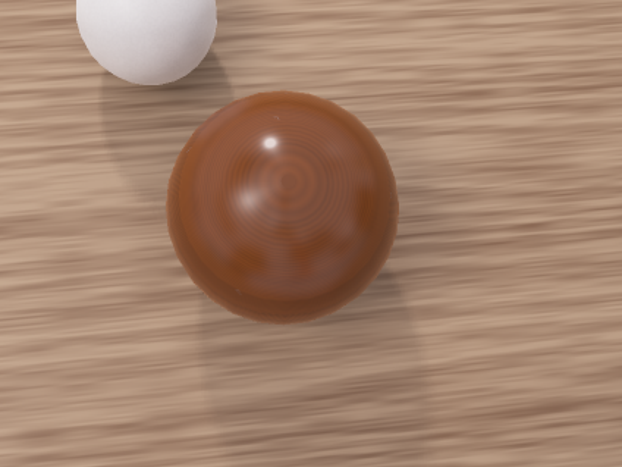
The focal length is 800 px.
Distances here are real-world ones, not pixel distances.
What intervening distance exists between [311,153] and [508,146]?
0.328ft

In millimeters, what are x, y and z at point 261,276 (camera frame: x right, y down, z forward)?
(-13, 11, 206)

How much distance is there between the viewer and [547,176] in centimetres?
27.6

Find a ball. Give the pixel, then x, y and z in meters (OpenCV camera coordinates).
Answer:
[282, 207], at (-0.007, -0.006, 0.200)

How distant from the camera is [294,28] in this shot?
0.28m

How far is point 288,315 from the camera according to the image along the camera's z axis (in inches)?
8.54

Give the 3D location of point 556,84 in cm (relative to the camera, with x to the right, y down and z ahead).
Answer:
(8.5, -5.2, 28.2)

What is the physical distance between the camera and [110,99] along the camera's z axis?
27.0 cm

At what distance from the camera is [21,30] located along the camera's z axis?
272mm

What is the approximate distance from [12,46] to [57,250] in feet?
0.23

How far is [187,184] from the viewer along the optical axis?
0.694 ft

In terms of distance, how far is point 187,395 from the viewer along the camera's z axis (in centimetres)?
25.5

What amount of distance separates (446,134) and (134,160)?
0.10 meters

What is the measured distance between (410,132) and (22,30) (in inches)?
5.29

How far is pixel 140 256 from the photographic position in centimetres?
26.1
